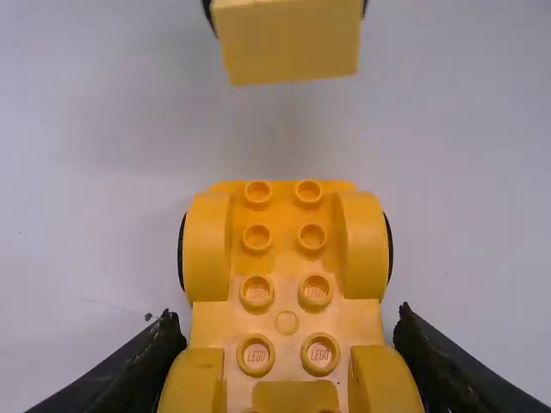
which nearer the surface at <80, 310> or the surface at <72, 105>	the surface at <80, 310>
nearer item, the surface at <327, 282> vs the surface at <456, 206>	the surface at <327, 282>
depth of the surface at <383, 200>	5 inches
